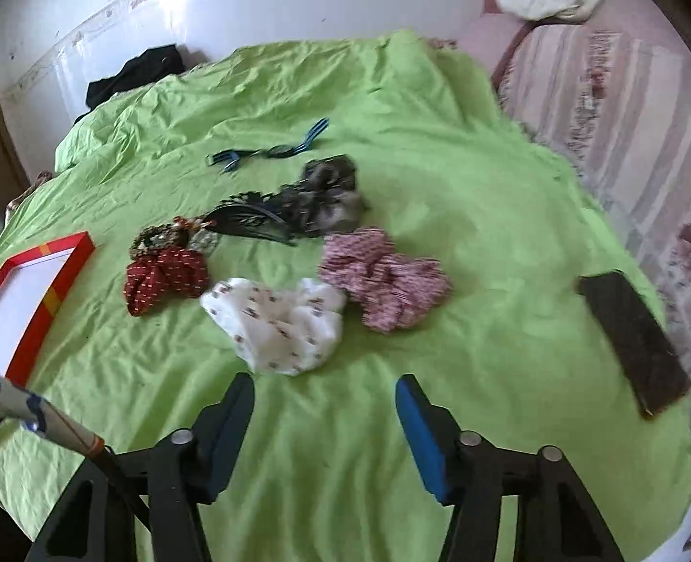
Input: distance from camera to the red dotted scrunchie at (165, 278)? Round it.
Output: 0.23 m
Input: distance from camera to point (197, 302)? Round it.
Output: 0.24 m
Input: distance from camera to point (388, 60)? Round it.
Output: 0.45 m
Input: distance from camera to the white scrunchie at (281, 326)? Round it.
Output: 0.18 m
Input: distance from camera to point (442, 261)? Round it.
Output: 0.26 m
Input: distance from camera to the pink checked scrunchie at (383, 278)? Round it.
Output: 0.21 m
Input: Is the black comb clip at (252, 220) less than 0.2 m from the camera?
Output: Nope
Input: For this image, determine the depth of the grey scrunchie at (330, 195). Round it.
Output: 0.27 m
